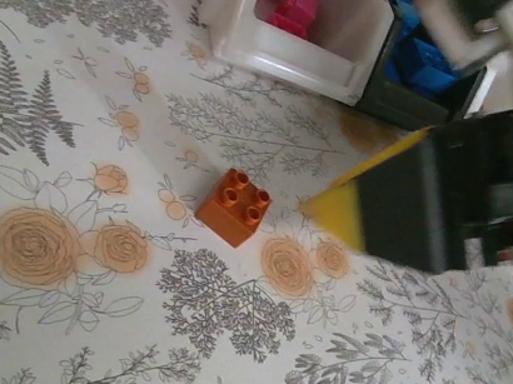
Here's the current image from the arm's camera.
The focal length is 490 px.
> Would you mind estimating how wide the orange lego at x=234, y=209 is? (in cm) Roughly is fine.
~3 centimeters.
> Which of these is closer to the viewer: the shallow white plastic tray at x=330, y=65 or the orange lego at x=234, y=209?
The orange lego.
> depth of the pink lego at x=300, y=6
(in cm) Roughly is fine.
~38 centimeters.
